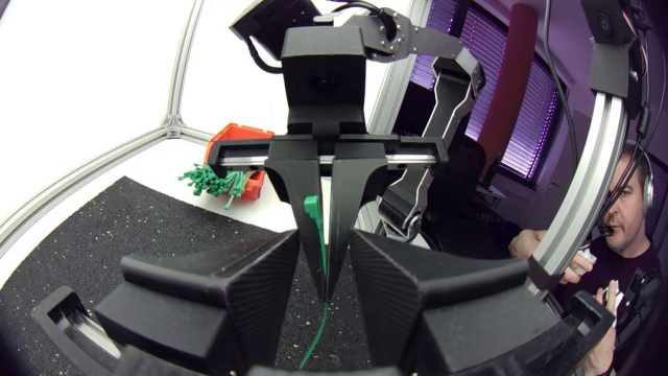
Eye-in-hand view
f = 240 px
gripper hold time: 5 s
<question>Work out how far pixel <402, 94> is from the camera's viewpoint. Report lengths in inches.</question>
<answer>27.4 in</answer>
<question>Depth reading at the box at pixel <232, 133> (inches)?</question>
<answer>25.9 in</answer>
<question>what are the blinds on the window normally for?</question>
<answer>They're for blocking or controlling the light coming in through the window.</answer>
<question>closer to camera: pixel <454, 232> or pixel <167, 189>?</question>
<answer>pixel <167, 189></answer>
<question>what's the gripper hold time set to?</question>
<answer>5 s</answer>
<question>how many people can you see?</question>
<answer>Just one.</answer>
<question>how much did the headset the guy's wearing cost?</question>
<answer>I can't tell its price from a photo.</answer>
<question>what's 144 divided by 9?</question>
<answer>144 divided by 9 is 16.</answer>
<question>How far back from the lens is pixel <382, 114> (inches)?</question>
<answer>28.5 in</answer>
